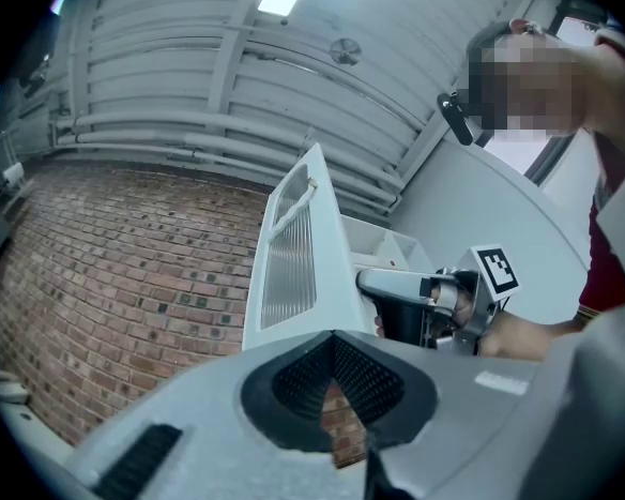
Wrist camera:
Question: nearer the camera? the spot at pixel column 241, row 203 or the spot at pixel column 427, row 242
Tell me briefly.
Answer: The spot at pixel column 241, row 203 is closer.

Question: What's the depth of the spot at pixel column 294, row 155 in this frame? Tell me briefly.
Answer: Roughly 115.3cm from the viewpoint.

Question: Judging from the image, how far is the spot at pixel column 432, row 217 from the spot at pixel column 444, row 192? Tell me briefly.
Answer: Looks like 25.7cm.

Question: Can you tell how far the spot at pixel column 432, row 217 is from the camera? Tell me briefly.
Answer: Roughly 122.1cm from the viewpoint.

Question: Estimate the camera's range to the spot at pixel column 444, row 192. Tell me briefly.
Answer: Close to 112.2cm.

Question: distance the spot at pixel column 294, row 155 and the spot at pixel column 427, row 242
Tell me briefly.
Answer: Roughly 134.7cm.

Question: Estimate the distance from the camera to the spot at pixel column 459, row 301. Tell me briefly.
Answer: 12.5cm.

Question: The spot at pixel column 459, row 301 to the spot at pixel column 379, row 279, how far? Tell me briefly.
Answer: Close to 9.1cm.

